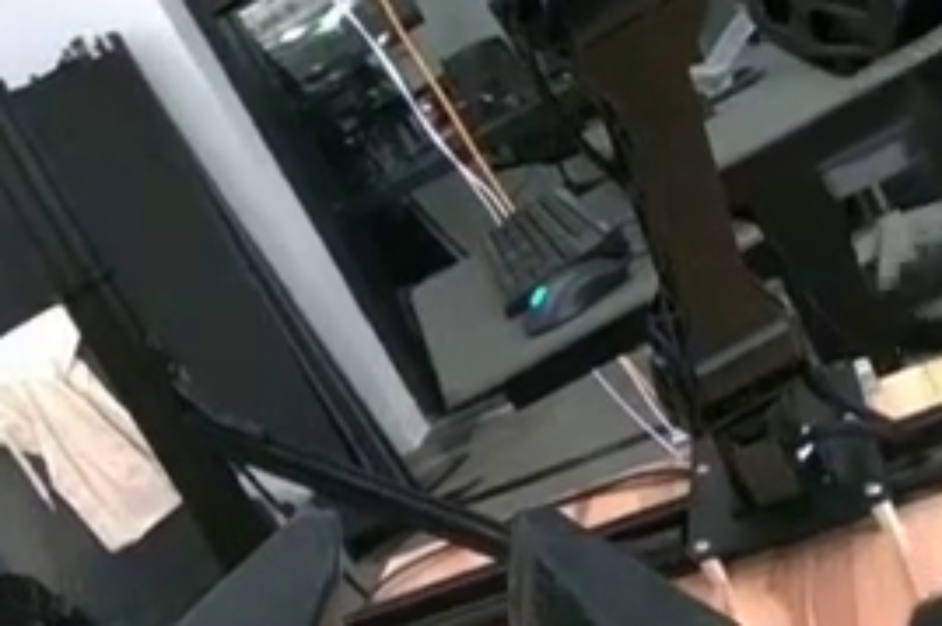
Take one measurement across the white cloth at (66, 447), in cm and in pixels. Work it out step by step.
Real size ≈ 42.8 cm
Endpoints: (2, 341), (126, 544)
Size in the image = √((126 − 2)² + (544 − 341)²) = 238 px
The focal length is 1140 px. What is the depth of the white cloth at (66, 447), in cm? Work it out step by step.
Distance = focal length × real size / size in the image = 1140 × 42.8 / 238 = 205.0 cm
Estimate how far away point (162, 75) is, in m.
3.632
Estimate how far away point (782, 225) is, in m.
1.133
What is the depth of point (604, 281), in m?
1.184
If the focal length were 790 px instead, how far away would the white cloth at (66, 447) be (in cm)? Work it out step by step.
Distance = focal length × real size / size in the image = 790 × 42.8 / 238 = 142.1 cm
